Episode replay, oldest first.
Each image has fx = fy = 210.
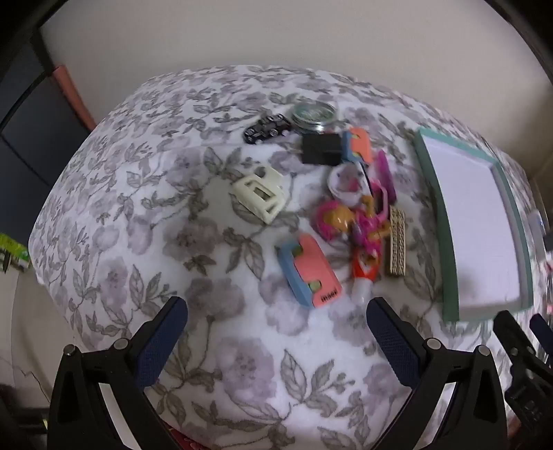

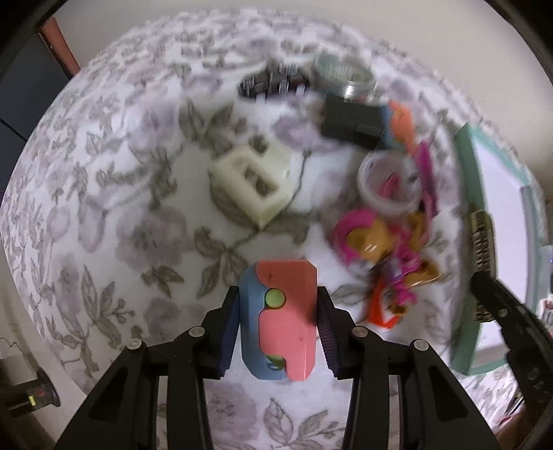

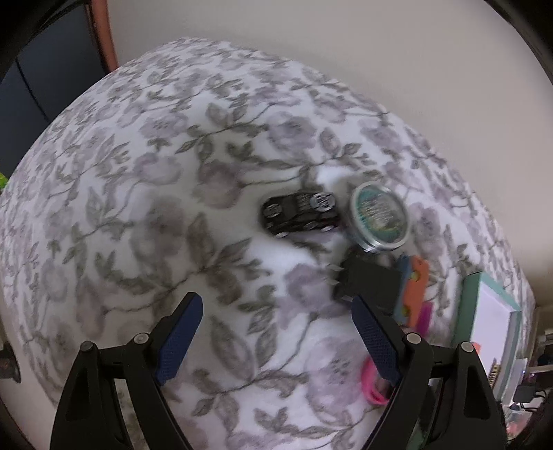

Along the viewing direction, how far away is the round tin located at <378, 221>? Approx. 176 mm
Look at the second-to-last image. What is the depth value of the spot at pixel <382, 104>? Approx. 186 mm
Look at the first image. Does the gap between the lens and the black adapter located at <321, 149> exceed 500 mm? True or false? False
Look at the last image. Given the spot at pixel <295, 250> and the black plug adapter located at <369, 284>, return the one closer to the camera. The black plug adapter located at <369, 284>
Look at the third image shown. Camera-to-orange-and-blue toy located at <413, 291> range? Approx. 167 mm
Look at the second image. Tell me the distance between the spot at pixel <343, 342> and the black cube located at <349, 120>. Approx. 160 mm
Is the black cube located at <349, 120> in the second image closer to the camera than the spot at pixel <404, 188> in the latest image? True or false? True
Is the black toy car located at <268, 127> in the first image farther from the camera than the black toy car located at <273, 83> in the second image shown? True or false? True
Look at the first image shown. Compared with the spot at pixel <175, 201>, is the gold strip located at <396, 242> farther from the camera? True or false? False
